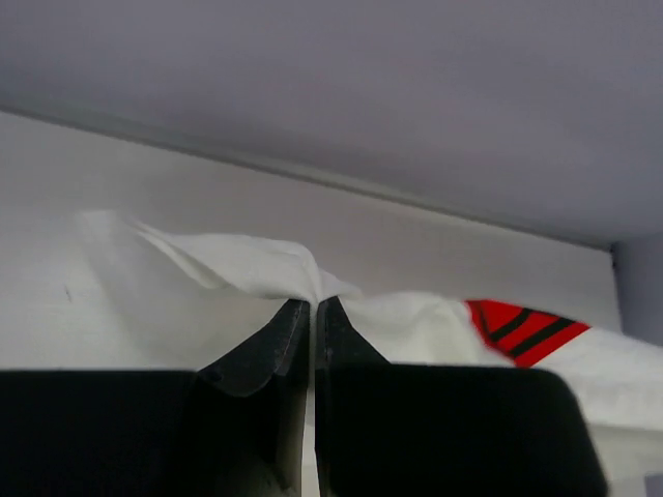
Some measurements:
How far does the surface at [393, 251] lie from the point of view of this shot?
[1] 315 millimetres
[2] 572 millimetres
2
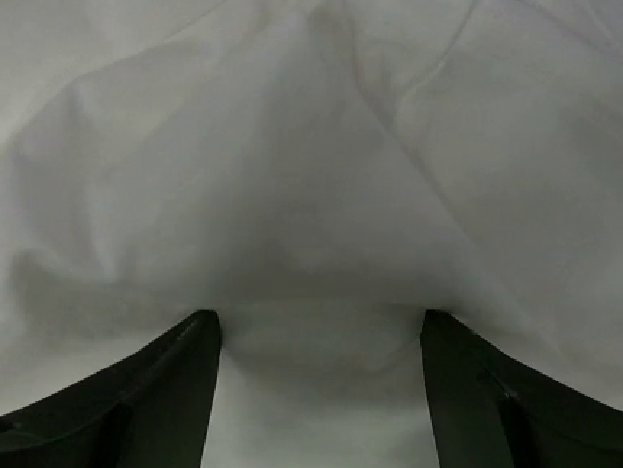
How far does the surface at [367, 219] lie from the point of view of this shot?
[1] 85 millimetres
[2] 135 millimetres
2
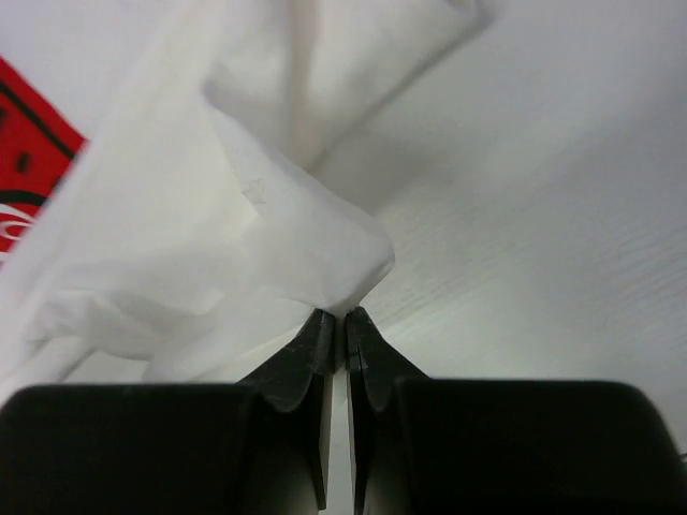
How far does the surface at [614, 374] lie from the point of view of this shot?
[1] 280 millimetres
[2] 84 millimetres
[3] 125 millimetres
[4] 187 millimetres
4
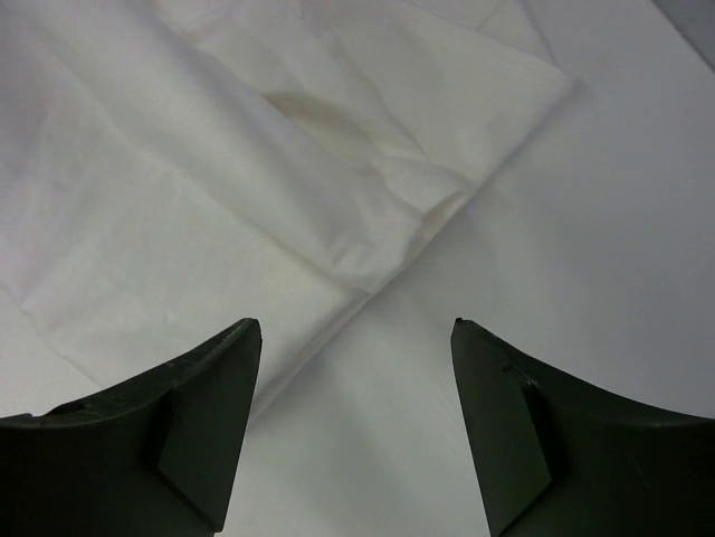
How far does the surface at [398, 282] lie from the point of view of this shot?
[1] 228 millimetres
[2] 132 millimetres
1
